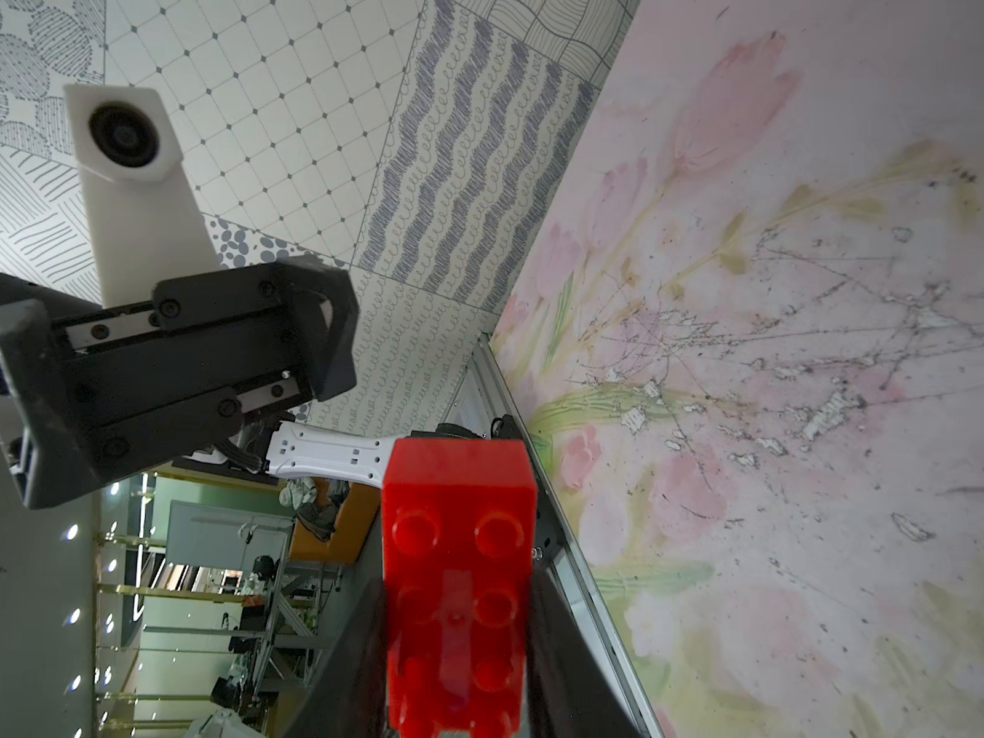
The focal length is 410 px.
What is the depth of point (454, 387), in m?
0.814
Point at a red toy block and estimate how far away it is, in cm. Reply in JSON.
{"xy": [461, 488], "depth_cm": 8.3}
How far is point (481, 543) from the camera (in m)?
0.081
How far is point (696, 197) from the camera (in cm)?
36.6
